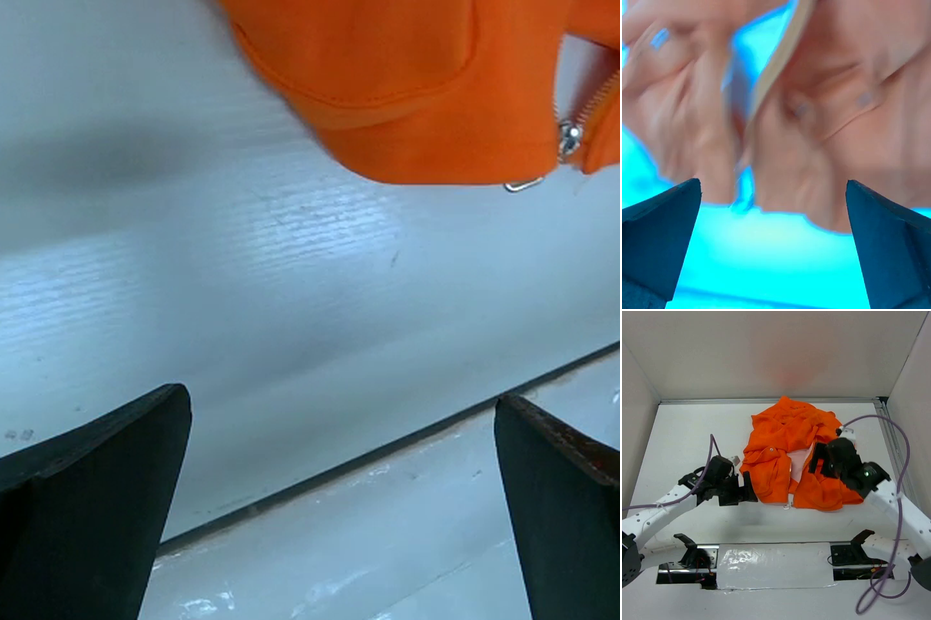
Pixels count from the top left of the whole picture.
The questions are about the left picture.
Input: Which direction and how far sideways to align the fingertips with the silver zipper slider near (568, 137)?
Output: Right 9.8 cm.
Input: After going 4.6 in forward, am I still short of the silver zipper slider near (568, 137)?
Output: Yes.
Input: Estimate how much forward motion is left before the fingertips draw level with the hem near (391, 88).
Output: 8.7 cm.
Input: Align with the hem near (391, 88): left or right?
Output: Right.
